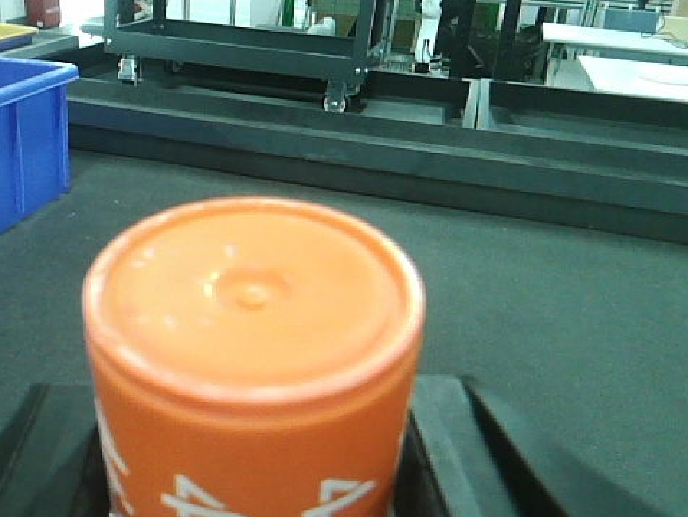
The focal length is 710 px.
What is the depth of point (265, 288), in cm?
9.7
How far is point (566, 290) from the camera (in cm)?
79.3
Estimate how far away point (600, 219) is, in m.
0.94
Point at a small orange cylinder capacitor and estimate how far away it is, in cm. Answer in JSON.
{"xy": [254, 388], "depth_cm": 8.1}
